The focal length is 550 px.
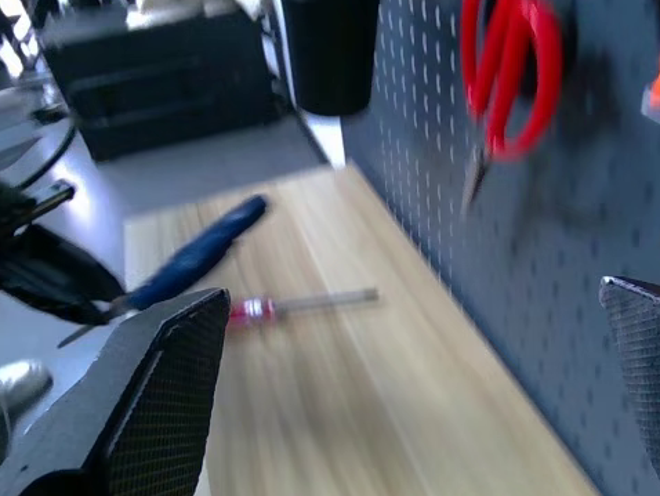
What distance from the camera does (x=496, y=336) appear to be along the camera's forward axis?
428mm

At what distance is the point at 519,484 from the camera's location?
0.34 meters

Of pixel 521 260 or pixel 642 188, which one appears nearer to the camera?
pixel 642 188

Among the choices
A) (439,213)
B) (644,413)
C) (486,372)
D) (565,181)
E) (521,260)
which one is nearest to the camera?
(644,413)

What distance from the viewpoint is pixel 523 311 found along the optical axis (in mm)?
370

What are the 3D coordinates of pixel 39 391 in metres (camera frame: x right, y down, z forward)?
(-0.665, 0.330, 1.282)

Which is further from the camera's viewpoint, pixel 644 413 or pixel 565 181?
pixel 565 181

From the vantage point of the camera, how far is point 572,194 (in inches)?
10.76

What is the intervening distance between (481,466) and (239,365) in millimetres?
210

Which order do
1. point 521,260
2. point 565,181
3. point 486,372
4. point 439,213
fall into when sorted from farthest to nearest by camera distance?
point 439,213, point 486,372, point 521,260, point 565,181

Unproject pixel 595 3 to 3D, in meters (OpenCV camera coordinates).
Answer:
(0.111, -0.102, 0.222)

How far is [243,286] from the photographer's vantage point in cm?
53.8

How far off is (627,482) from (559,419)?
0.07 metres

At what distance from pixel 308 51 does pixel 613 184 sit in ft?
0.73

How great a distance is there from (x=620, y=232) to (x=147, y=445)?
0.783 feet

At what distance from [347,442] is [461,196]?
20.3 cm

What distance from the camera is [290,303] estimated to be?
50.4 cm

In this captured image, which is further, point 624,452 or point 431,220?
point 431,220

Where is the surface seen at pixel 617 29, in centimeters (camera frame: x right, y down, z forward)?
(11.6, -8.8, 21.5)

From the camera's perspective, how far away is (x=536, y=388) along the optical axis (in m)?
0.38

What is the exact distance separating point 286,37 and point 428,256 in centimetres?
25.2

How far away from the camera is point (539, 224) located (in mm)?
317

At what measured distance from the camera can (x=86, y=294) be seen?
0.34 meters
